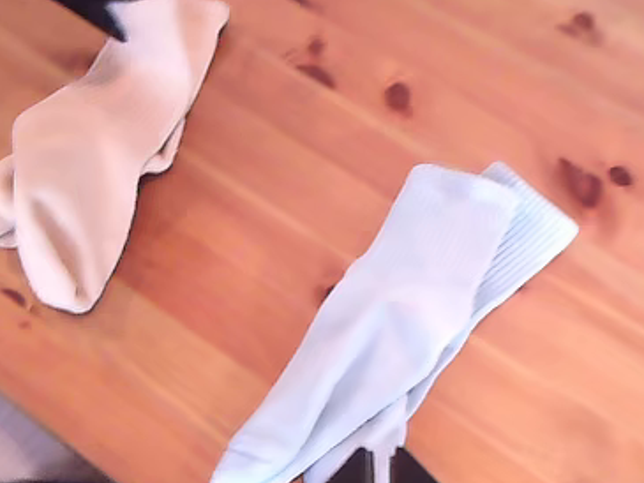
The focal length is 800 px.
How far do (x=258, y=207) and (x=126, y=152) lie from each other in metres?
0.081

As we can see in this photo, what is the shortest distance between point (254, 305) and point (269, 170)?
0.093 metres

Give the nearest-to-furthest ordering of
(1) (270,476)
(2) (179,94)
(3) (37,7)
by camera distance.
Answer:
(1) (270,476)
(2) (179,94)
(3) (37,7)

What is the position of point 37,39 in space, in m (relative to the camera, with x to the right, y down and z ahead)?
(-0.185, -0.131, 0.549)

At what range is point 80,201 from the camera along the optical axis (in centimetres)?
46.0

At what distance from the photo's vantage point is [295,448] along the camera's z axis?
14.55 inches

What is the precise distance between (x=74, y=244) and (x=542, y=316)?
266 millimetres

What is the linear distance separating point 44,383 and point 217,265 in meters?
0.113

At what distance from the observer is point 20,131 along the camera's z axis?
18.85 inches

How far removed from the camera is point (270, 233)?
47.7cm

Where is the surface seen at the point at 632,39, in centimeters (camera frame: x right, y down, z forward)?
(21.5, -13.9, 55.5)

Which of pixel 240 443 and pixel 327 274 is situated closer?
pixel 240 443

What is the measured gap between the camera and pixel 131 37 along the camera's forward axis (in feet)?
1.654

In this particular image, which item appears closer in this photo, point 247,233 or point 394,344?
point 394,344

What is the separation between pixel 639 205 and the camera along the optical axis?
0.488 m

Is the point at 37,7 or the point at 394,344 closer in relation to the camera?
the point at 394,344

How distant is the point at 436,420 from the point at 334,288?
3.57 inches

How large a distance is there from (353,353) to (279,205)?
0.443ft

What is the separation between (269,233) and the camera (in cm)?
47.7

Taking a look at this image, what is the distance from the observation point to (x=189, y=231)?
47.8 cm

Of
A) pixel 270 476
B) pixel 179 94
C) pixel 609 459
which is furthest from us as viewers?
pixel 179 94

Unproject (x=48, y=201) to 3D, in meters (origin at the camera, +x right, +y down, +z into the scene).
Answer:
(-0.150, -0.021, 0.453)

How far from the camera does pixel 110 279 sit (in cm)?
46.2
